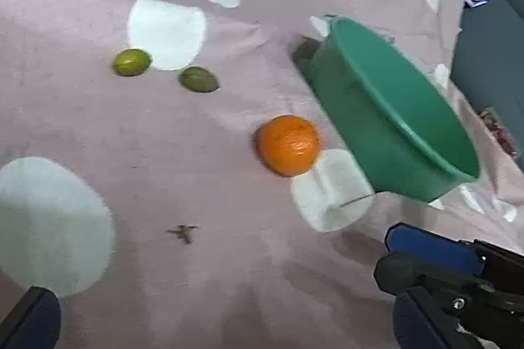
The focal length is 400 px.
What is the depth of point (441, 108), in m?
0.41
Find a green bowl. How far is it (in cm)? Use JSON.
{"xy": [408, 141], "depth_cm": 27.5}
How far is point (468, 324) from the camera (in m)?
0.13
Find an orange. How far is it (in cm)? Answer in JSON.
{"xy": [289, 141], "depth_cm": 26.7}
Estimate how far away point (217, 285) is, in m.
0.20
